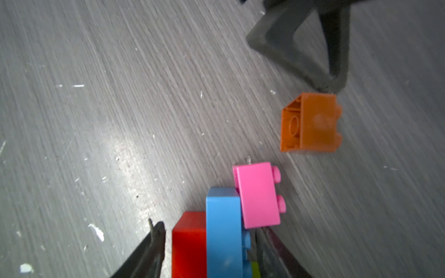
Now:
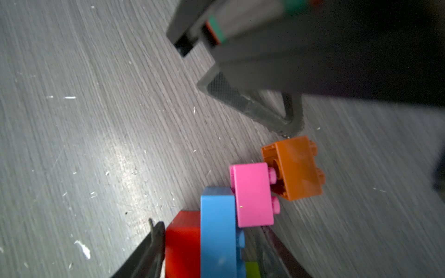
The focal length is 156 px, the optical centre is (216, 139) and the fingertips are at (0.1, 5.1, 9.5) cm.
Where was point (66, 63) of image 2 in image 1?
[73, 52]
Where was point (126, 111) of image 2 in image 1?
[134, 97]
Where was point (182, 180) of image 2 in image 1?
[191, 163]
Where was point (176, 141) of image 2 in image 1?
[184, 125]
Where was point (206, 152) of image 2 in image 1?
[214, 135]
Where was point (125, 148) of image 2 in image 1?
[134, 133]
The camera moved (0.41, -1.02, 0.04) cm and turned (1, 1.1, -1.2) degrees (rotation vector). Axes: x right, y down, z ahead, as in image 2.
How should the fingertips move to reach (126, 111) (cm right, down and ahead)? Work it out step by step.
In image 1: (134, 97)
Lens distortion: small
With the camera's turn undone = (134, 97) rotated by (-1, -1.1, 1.2) degrees = (131, 98)
Parallax in y = 98 − 111 = -13 px
Pixels from centre = 98 − 139 = -41 px
Depth = (focal length × move down − pixels from centre × move ahead) / parallax = (156 × (-1.02) − (-41) × 0.04) / (-13) = (-159.12 − (-1.64)) / (-13) = -157.48 / (-13) = 12.1 cm
Right of the camera = (x − centre x) × depth / focal length = (126 − 216) × 12.1 / 156 = -7.0 cm
Down from the camera = (y − centre y) × depth / focal length = (111 − 139) × 12.1 / 156 = -2.2 cm
From the fingertips = (right, down, depth) − fingertips = (-7.0, -2.2, 12.1) − (0.1, 5.1, 9.5) = (-7.1, -7.3, 2.6) cm
Is that point where the fingertips would close? no
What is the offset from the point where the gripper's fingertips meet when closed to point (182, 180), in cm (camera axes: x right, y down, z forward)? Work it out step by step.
In image 1: (191, 163)
Lens distortion: small, but non-square pixels can throw off triangulation
Depth by eye ≈ 11.9 cm
Right of the camera ≈ -2.6 cm
Down from the camera ≈ 2.9 cm
From the fingertips = (right, down, depth) − fingertips = (-2.6, 2.9, 11.9) − (0.1, 5.1, 9.5) = (-2.7, -2.2, 2.4) cm
Is that point where the fingertips would close? no
